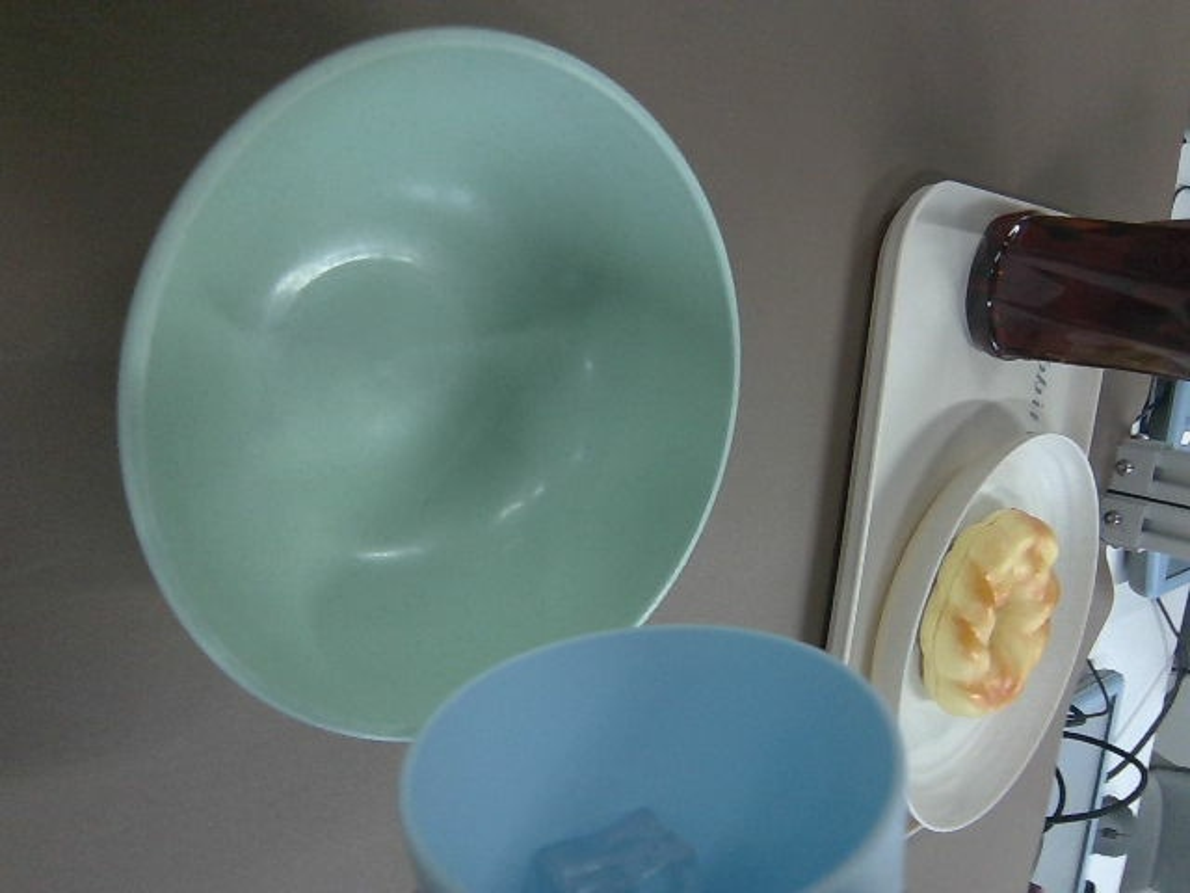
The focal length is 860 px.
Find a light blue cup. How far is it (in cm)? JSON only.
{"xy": [757, 748], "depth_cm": 15.7}
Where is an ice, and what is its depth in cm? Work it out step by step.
Position in the image: (629, 856)
Endpoints: (542, 850), (692, 850)
Apparent size = 692 - 542 = 150 px
True size ≈ 2.7 cm
Depth = focal length * true size / apparent size = 860 * 2.7 / 150 = 15.5 cm
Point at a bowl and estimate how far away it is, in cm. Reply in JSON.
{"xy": [432, 354], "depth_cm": 21.3}
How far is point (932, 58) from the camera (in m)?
0.338
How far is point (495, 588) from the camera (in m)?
0.214
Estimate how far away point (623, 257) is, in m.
0.206
